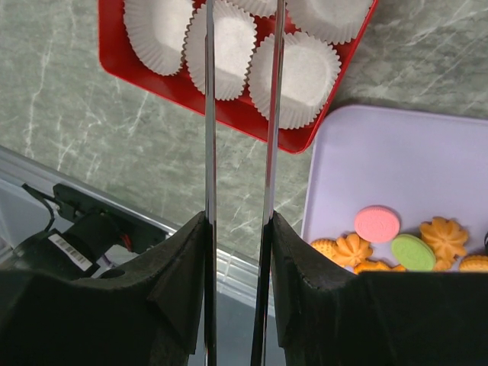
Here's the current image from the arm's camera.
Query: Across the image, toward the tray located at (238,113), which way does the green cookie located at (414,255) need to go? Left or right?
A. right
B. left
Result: B.
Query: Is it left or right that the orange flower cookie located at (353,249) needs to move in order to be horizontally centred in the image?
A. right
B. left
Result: B.
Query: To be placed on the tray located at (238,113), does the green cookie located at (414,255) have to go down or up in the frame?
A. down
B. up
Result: B.
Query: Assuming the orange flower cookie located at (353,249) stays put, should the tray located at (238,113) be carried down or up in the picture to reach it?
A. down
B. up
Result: A.
